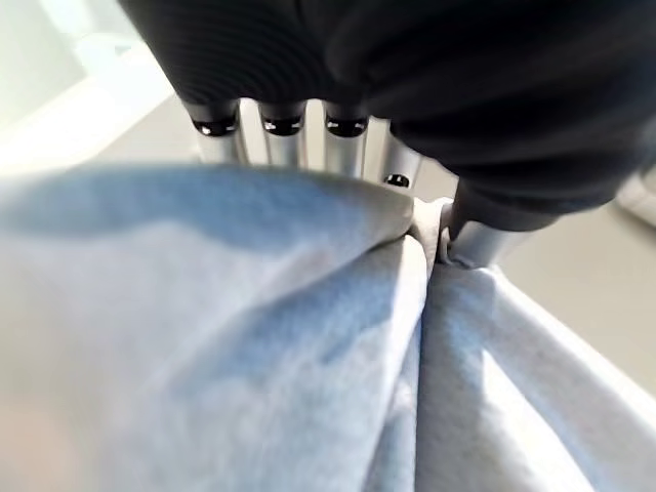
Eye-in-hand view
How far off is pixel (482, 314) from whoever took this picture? 99 millimetres
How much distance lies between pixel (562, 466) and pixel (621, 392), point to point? 25 millimetres
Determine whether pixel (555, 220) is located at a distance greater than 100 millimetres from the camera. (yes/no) no
